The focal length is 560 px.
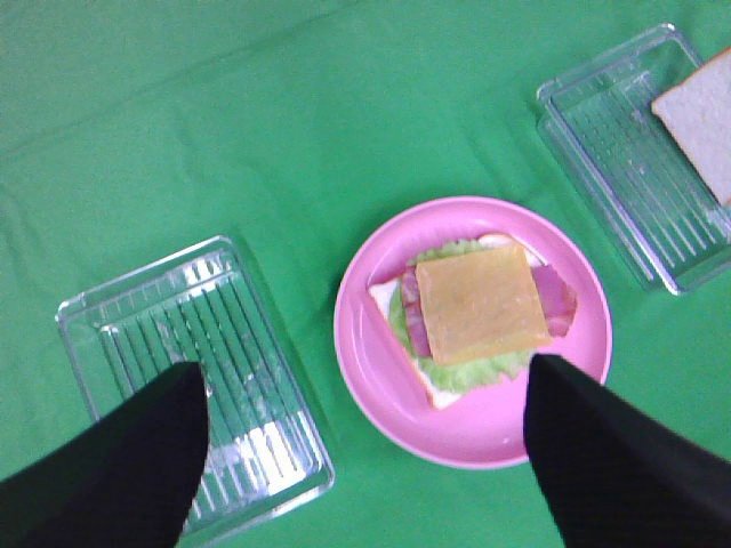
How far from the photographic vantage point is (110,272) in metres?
0.455

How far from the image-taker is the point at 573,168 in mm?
490

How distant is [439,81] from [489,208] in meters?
0.133

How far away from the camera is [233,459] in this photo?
1.399ft

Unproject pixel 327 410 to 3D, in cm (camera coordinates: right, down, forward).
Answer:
(-2.8, 12.5, 43.8)

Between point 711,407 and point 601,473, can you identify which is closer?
point 601,473

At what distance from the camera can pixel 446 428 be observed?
17.01 inches

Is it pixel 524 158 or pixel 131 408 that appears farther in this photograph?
pixel 524 158

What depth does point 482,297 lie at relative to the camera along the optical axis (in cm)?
42.8

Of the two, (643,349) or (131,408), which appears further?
(643,349)

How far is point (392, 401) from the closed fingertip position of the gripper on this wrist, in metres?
0.325

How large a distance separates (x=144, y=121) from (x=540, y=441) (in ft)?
1.506

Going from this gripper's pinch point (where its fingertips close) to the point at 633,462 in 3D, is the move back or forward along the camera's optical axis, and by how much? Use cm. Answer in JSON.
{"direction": "back", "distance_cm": 4.2}

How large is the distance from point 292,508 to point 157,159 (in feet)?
0.986

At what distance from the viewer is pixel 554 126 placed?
49.4 cm

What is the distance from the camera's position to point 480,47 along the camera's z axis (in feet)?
1.685

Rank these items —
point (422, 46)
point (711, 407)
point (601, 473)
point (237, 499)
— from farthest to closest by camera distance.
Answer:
1. point (422, 46)
2. point (711, 407)
3. point (237, 499)
4. point (601, 473)

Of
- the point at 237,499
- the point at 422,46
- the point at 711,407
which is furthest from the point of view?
the point at 422,46

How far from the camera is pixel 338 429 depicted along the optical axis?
43.5 cm

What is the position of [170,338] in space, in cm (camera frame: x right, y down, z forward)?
(-15.2, 7.0, 44.5)

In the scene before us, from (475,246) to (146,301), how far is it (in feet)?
0.865

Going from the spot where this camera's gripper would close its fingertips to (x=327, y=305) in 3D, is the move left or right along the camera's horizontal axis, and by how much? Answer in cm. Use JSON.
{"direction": "left", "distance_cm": 2.9}

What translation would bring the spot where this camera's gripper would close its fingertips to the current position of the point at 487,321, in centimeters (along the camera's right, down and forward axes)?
(9.3, 2.3, 30.4)

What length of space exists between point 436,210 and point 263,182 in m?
0.148

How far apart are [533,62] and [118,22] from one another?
0.374 metres

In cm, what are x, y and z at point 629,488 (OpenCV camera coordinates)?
(3.7, 3.4, 8.0)

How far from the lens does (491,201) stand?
0.444m
